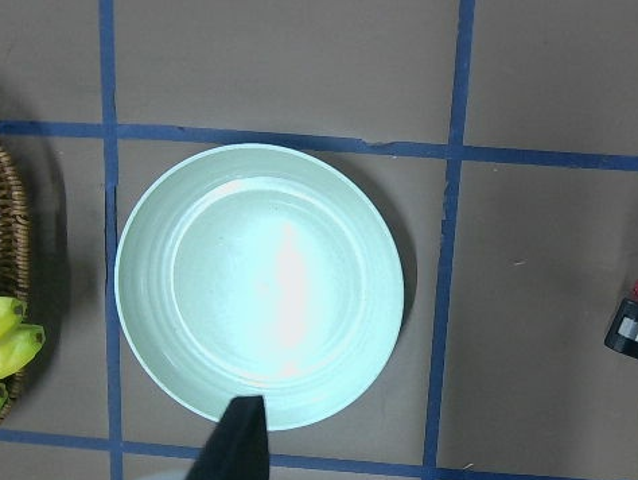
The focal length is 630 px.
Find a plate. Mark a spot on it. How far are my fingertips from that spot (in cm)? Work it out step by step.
Where the fingertips would meet: at (454, 408), depth ≈ 15.9 cm
Plate: at (259, 285), depth ≈ 44.1 cm
Forward = object depth − fingertip depth = 44.1 − 15.9 = 28.2 cm
Right of the fingertips ≈ -11.6 cm
Down from the fingertips ≈ -1.8 cm
Distance = √(forward² + right² + down²) = √(28.2² + (-11.6)² + (-1.8)²) = 30.5 cm
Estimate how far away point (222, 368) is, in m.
0.45
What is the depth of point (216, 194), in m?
0.43
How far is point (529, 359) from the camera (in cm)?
44.9
